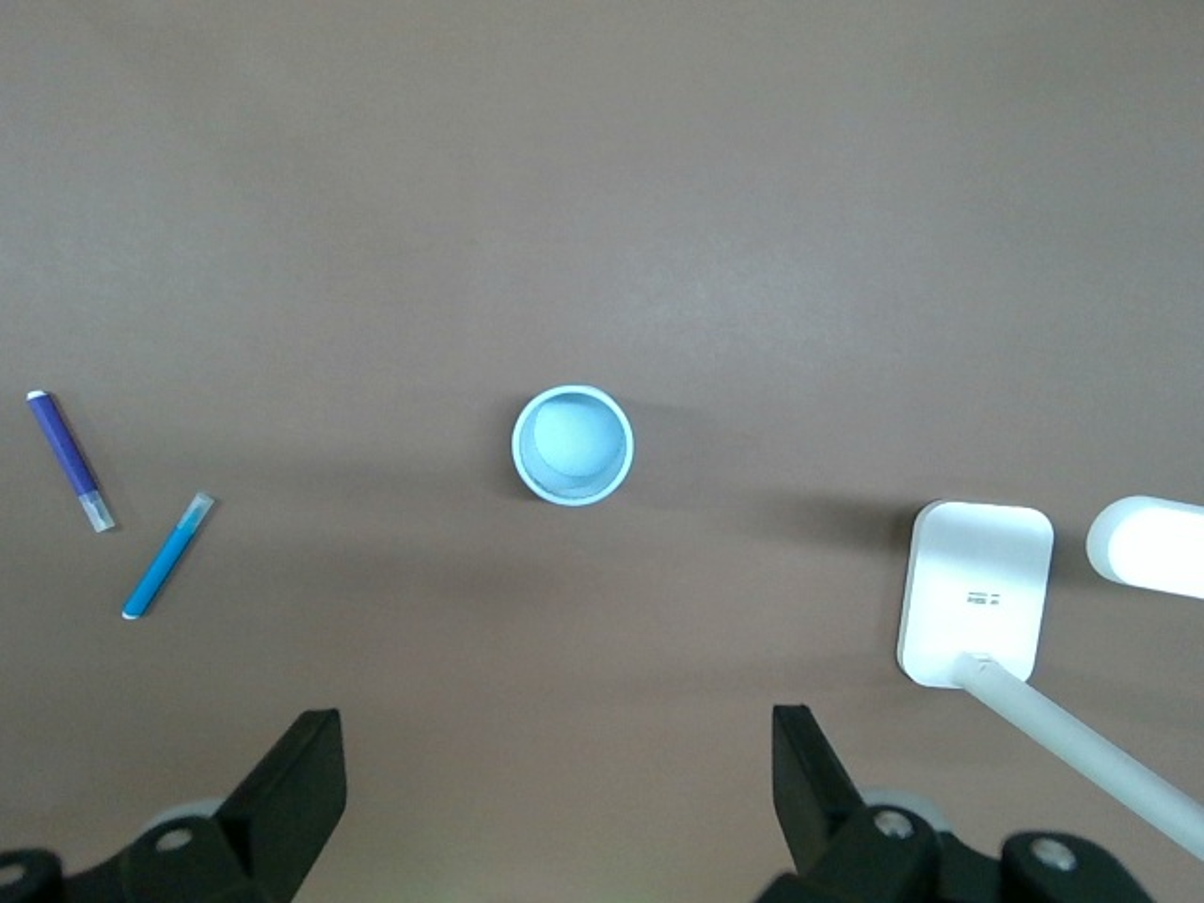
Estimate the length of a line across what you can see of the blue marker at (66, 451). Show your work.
Real size ≈ 13.2 cm
Edge pixels: (34, 390), (107, 528)
Apparent size = √((107 − 34)² + (528 − 390)²) = 156 px
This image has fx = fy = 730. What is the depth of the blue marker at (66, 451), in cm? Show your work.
Distance from the camera = focal length × real size ÷ apparent size = 730 × 13.2 ÷ 156 = 61.8 cm
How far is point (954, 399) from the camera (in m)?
0.632
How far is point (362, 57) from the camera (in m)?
0.599
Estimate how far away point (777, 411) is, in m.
0.633
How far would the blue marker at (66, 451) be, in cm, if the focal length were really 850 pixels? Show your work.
Distance from the camera = focal length × real size ÷ apparent size = 850 × 13.2 ÷ 156 = 71.9 cm
